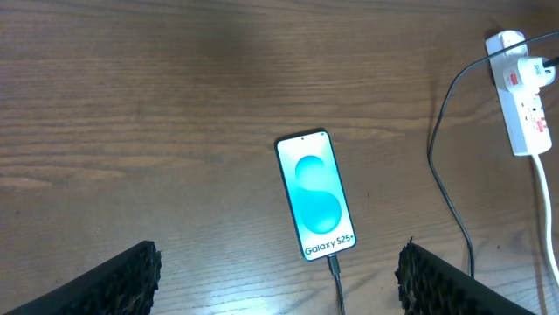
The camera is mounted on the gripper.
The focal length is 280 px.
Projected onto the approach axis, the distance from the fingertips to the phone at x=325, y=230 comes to 0.216 m.
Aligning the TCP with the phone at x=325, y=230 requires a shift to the right.
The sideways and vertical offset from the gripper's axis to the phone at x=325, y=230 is 0.056 m to the right and 0.172 m down.
